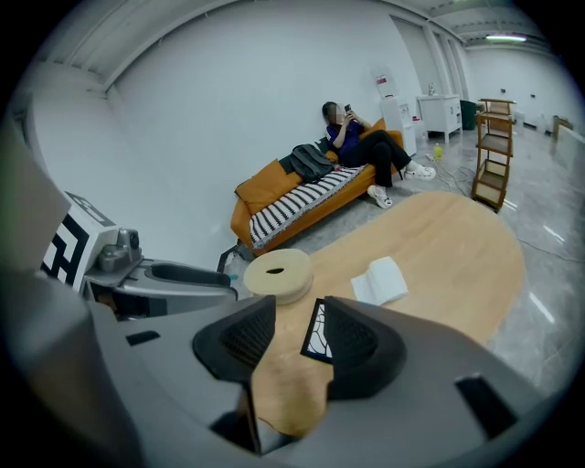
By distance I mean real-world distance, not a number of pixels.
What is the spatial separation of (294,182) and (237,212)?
0.61 metres

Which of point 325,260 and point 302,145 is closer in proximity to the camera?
point 325,260

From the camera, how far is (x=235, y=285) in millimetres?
1272

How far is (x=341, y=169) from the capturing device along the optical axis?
1145 mm

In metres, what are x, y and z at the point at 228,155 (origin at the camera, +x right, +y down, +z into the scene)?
(-0.678, -0.756, 1.205)

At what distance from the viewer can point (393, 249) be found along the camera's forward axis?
1.166ft

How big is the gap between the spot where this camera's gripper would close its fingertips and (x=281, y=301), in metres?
0.32

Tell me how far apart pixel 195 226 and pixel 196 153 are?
82.5 cm

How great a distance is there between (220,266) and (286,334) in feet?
4.92

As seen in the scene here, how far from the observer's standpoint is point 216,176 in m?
1.26

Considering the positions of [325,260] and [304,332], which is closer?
[304,332]

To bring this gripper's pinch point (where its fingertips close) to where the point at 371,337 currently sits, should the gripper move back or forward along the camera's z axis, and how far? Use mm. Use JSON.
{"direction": "back", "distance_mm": 57}

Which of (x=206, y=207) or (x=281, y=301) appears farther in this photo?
(x=206, y=207)

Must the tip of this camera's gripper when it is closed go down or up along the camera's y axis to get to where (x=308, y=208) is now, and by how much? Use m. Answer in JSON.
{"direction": "up", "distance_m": 0.215}

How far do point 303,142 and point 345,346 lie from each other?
1.64 m

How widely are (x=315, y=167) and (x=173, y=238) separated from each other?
73.68 inches

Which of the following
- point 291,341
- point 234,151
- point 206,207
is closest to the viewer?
point 291,341

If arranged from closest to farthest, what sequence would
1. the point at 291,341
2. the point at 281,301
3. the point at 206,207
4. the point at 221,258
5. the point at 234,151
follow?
the point at 291,341, the point at 281,301, the point at 234,151, the point at 206,207, the point at 221,258

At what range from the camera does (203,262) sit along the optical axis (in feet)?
5.00

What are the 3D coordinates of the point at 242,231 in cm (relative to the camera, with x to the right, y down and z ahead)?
(-39.2, 0.9, 96.8)

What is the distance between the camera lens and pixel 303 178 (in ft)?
4.21

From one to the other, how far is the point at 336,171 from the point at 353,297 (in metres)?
1.11

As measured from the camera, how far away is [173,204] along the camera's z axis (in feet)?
4.03

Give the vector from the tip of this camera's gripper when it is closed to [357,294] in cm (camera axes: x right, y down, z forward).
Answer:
(16.7, 11.4, 21.2)

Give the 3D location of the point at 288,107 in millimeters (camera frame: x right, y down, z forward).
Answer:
(-78, -1257, 1118)

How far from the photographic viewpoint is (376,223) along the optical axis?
0.45 m

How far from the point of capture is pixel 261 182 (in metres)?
1.25
